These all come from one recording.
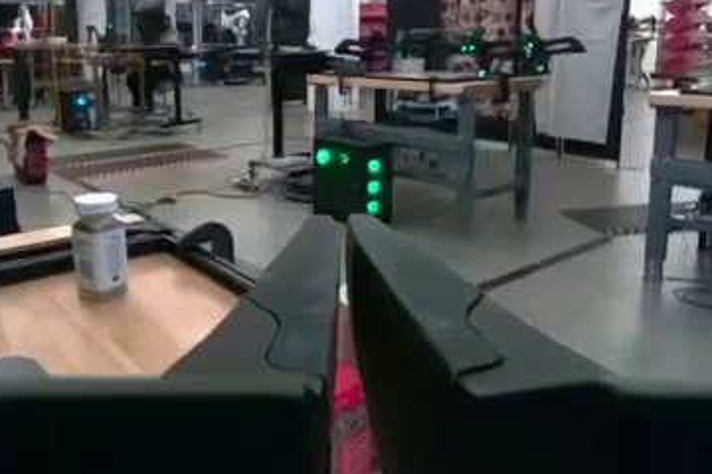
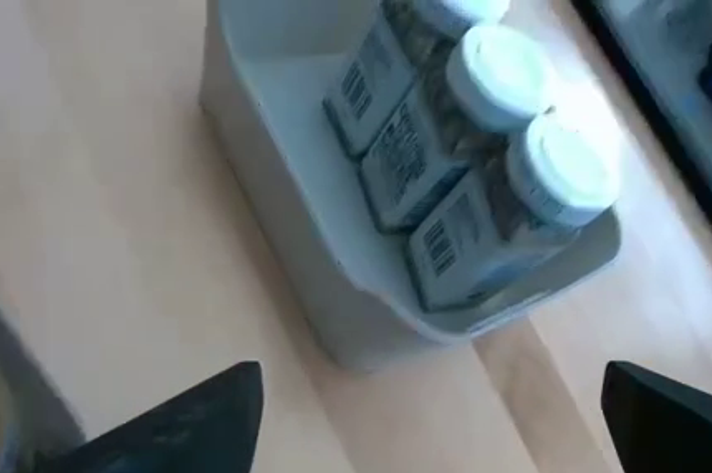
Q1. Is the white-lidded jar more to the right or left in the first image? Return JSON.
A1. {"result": "left"}

